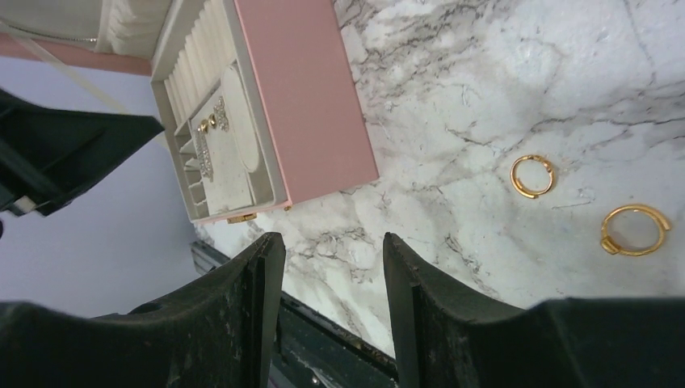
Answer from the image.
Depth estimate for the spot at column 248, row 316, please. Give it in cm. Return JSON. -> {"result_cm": 9.4}
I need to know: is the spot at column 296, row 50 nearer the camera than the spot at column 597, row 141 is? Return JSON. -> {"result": false}
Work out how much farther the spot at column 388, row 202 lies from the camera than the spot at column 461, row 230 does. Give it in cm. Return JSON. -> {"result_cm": 4.5}
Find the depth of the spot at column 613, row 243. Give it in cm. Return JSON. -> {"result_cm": 15.7}
